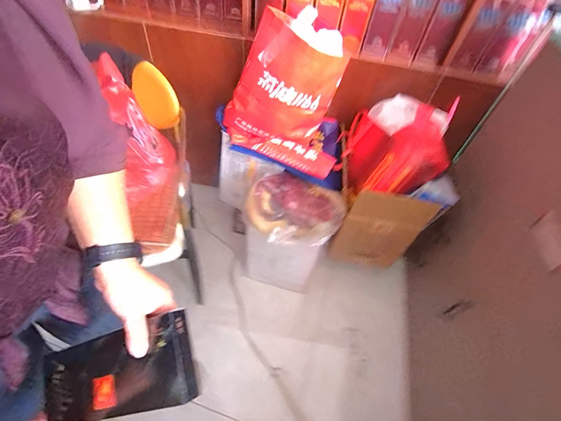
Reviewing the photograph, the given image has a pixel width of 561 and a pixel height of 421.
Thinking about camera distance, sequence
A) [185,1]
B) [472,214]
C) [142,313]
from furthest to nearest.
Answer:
[472,214] > [185,1] > [142,313]

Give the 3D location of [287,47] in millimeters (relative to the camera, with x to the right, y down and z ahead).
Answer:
(18, -454, 807)

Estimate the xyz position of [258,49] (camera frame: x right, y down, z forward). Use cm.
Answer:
(-6.8, -49.0, 87.8)

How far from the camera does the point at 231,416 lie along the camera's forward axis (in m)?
0.96

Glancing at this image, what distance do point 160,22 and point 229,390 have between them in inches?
53.20

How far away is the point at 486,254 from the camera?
117.3cm

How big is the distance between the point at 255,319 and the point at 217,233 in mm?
455

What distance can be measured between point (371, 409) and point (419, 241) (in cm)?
72.8

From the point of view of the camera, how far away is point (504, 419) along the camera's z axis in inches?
36.25

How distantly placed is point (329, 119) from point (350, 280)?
731 millimetres

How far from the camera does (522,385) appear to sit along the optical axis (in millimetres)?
954

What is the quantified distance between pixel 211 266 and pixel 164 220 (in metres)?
0.48

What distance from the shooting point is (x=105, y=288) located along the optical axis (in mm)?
352

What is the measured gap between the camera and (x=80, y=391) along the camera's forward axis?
400mm

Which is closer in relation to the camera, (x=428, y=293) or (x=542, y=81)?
(x=542, y=81)

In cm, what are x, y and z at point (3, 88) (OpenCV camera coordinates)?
(-16.4, -7.2, 17.1)

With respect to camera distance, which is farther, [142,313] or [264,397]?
[264,397]

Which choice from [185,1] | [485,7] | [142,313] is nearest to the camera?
[142,313]

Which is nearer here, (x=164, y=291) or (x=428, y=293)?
(x=164, y=291)

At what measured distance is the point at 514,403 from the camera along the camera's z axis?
938mm

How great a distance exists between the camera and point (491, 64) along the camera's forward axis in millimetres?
976

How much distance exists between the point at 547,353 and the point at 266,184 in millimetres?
1086

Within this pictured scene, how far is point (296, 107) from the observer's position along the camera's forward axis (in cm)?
90.2
